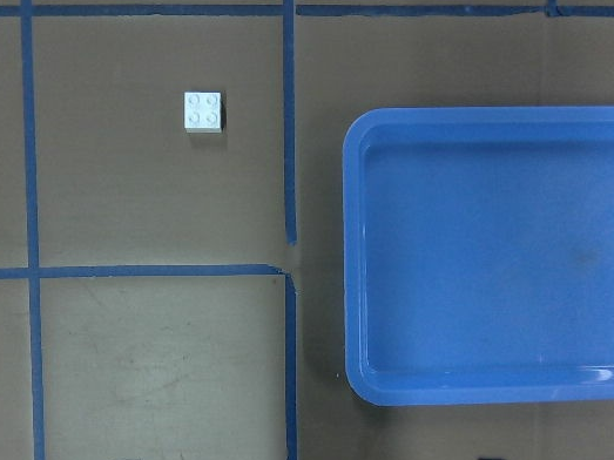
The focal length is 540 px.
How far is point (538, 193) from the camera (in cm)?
51.7
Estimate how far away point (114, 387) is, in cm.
52.2
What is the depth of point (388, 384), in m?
0.51
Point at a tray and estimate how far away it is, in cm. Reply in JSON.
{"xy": [494, 218], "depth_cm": 51.7}
